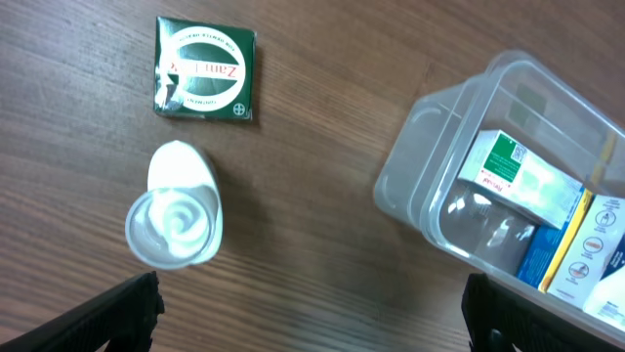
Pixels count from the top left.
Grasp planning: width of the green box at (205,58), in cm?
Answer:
~6.3 cm.
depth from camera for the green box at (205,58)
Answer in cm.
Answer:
~21.1 cm.
